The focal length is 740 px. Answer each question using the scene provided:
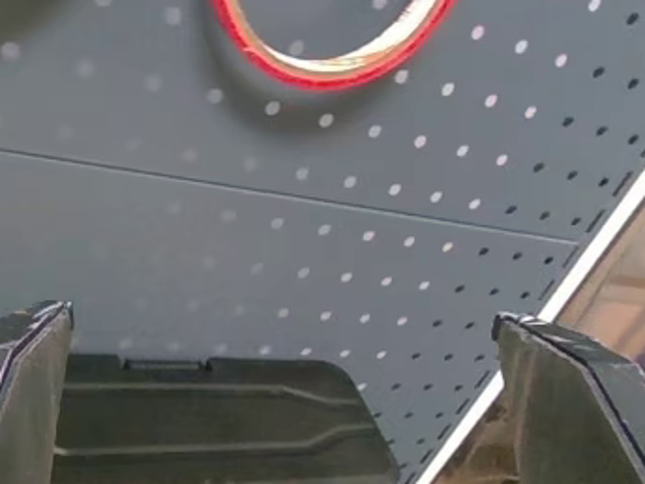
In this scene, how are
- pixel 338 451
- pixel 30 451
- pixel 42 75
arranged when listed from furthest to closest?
1. pixel 338 451
2. pixel 42 75
3. pixel 30 451

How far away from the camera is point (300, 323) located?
1.164 ft

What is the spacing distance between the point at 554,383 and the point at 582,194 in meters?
0.31

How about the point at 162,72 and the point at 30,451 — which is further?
the point at 162,72

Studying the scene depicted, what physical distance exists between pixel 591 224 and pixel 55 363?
354 mm

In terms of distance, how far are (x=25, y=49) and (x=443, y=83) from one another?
0.17 m

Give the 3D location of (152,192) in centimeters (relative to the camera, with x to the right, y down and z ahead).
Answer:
(-6.6, -1.9, 28.4)

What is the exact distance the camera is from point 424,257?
36.9 centimetres

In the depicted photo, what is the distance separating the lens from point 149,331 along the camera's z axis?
0.32 metres

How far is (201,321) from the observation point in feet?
1.07

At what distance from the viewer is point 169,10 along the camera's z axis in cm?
25.1

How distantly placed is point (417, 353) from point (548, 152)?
0.397 ft

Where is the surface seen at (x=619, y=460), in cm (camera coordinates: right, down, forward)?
(3.5, 2.6, 9.2)

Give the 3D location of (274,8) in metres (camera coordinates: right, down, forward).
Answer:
(-0.018, -0.082, 0.269)

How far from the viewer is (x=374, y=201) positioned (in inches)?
13.22

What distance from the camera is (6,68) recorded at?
0.770 ft

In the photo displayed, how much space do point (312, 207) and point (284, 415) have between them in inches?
3.62

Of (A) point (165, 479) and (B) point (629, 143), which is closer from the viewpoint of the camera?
(A) point (165, 479)

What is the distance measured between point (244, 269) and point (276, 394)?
0.200ft

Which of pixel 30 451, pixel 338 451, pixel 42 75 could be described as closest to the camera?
pixel 30 451

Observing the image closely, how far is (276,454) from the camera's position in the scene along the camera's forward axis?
0.992ft

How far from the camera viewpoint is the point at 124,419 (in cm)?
28.3
